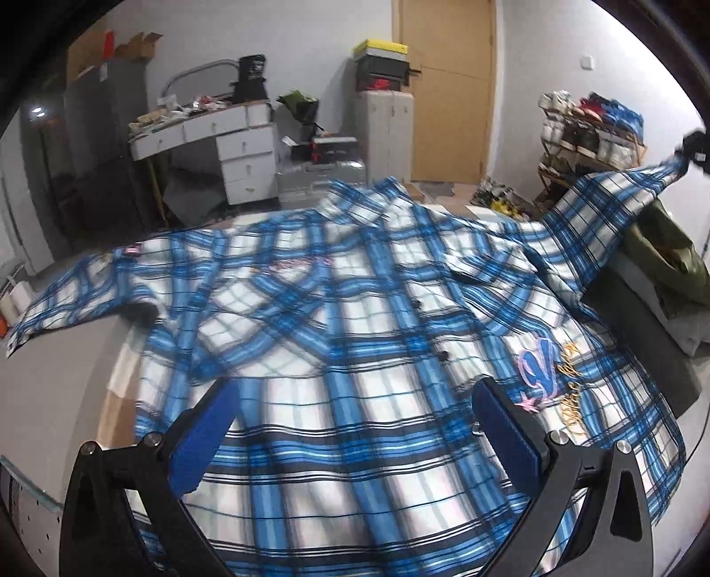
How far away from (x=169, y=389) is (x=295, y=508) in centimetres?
16.5

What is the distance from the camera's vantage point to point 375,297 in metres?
0.318

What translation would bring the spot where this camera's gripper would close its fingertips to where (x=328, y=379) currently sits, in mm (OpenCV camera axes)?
(-25, 34, 103)

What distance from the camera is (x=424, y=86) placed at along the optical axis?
4.815 feet

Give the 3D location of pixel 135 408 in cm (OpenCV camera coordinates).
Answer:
(-20.9, 10.2, 18.0)

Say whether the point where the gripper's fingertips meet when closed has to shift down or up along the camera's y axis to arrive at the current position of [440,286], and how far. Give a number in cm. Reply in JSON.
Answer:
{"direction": "up", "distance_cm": 5.4}

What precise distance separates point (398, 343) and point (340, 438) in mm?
111

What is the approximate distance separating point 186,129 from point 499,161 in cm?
221.4

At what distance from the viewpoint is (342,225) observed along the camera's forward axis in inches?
17.47

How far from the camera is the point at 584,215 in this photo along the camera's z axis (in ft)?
1.015

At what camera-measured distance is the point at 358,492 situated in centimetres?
15.5

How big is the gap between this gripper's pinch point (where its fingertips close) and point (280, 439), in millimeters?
105

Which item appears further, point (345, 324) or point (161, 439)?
point (345, 324)

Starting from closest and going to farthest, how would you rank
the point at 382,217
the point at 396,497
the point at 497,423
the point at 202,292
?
1. the point at 497,423
2. the point at 396,497
3. the point at 202,292
4. the point at 382,217

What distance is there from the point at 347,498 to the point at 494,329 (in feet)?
0.746

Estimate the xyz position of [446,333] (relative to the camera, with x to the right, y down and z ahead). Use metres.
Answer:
(0.093, 0.033, 0.273)

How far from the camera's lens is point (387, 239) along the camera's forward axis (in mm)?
413

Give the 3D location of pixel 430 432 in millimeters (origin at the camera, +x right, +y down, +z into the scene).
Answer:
(59, 104, 194)

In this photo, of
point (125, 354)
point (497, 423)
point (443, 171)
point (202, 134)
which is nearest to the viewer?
point (497, 423)

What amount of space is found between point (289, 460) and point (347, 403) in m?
0.069

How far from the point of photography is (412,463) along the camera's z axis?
0.572 feet

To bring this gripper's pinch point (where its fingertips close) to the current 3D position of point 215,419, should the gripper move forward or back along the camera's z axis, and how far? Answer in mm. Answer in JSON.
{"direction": "back", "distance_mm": 49}

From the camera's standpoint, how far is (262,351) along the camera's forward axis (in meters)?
0.255

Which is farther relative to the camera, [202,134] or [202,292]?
[202,134]

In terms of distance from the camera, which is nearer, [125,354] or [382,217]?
[125,354]

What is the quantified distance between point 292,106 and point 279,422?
5.781 ft

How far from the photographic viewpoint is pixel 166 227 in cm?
147.9
